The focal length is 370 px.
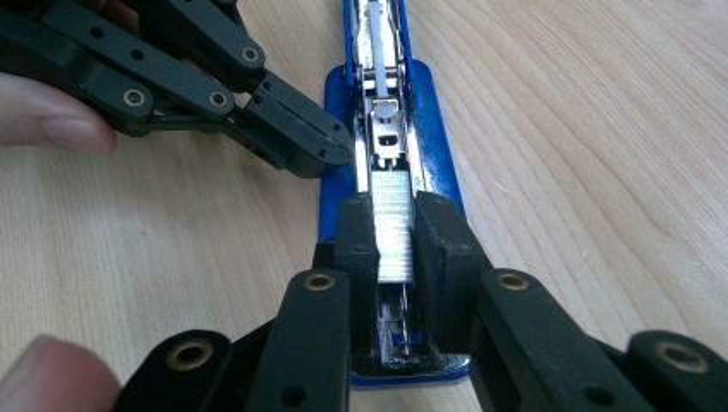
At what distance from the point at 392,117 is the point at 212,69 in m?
0.064

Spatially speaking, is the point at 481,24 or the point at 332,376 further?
the point at 481,24

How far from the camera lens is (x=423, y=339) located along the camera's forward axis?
0.324ft

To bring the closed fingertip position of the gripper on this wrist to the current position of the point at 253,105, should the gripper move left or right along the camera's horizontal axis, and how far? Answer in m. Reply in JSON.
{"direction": "left", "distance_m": 0.043}

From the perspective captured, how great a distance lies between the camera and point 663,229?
0.473ft

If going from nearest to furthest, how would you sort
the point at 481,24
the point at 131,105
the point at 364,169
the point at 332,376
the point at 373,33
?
the point at 332,376 → the point at 131,105 → the point at 364,169 → the point at 373,33 → the point at 481,24

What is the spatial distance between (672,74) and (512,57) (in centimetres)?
7.2

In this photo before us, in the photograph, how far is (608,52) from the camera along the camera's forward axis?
178 millimetres

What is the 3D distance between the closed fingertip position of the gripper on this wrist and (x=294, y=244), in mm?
53

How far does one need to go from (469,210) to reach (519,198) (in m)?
0.021

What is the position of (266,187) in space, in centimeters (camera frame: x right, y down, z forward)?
(-4.1, -0.8, 16.1)

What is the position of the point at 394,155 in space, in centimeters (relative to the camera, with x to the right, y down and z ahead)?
(1.0, -1.6, 11.6)

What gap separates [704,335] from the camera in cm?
13.0

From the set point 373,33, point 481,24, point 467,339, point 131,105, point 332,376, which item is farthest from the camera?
point 481,24

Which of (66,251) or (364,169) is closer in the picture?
(364,169)

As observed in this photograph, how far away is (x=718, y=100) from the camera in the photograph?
0.538ft

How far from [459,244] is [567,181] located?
0.343 ft

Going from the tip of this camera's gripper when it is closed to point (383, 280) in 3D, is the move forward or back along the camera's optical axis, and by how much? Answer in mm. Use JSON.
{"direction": "back", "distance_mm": 19}

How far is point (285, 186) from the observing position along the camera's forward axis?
16.0 cm

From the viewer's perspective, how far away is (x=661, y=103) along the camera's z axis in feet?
0.542

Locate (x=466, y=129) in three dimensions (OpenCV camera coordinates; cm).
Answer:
(4.6, -3.5, 16.6)

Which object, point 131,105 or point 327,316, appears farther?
point 131,105

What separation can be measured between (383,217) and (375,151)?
0.034 metres

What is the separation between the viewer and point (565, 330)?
57 mm

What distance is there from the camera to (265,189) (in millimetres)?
160

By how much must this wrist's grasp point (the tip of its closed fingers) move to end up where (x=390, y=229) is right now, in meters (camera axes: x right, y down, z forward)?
(-0.002, -0.002, -0.016)

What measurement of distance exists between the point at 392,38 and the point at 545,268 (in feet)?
0.355
